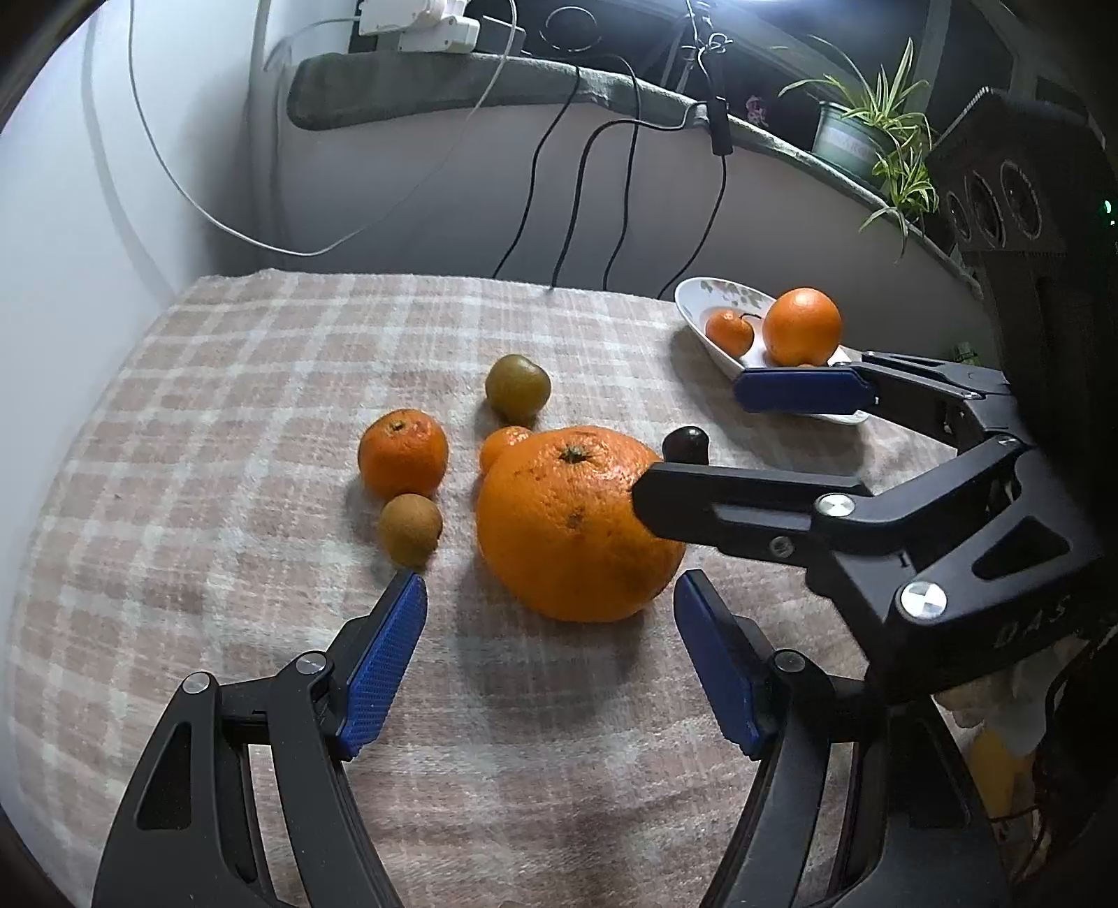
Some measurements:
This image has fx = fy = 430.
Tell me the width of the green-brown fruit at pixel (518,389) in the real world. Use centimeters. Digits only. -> 3.1
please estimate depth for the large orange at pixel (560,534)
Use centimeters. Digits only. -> 11.9
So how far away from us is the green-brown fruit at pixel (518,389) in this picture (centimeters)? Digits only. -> 20.2
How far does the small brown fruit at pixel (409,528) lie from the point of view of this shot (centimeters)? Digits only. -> 14.5
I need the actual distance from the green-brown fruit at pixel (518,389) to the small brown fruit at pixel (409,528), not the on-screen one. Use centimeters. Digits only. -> 8.8
